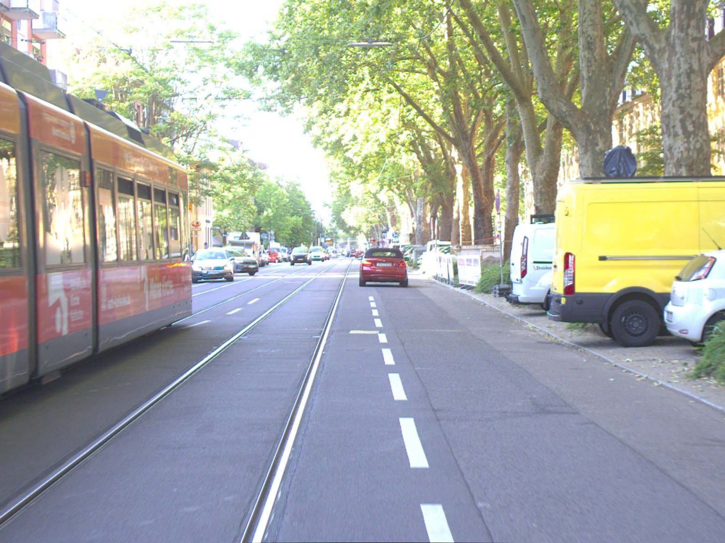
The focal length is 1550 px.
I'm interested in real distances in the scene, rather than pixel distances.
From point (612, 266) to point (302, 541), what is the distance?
1563cm

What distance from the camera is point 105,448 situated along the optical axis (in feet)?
39.5

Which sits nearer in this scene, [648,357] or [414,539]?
[414,539]

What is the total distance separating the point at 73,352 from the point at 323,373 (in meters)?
3.99

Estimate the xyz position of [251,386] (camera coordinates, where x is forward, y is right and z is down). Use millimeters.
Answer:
(16902, -1209, 1246)

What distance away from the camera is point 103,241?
57.4 ft

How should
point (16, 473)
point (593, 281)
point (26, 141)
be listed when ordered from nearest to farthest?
1. point (16, 473)
2. point (26, 141)
3. point (593, 281)

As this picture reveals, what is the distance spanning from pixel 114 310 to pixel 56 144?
11.6 feet

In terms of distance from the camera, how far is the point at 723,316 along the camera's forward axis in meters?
20.5

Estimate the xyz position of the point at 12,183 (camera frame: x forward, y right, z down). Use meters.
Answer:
(13.21, -2.98, -0.74)

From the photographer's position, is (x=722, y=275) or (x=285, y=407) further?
(x=722, y=275)

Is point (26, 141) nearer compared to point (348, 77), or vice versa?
point (26, 141)

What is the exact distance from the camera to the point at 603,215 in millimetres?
23138

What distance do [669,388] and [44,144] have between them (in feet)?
23.8

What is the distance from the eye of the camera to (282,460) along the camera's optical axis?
36.5 feet

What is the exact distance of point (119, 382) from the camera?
17.6m

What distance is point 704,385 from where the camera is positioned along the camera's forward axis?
16.8 metres

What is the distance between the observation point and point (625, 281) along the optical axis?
23.1 metres

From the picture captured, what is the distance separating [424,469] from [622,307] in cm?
1301

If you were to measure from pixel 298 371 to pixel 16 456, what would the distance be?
7.50m

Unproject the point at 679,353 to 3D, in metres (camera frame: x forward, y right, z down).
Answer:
(21.73, 4.45, 1.14)

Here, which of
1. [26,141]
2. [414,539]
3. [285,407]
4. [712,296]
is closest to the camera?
[414,539]

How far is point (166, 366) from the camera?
19.8 m
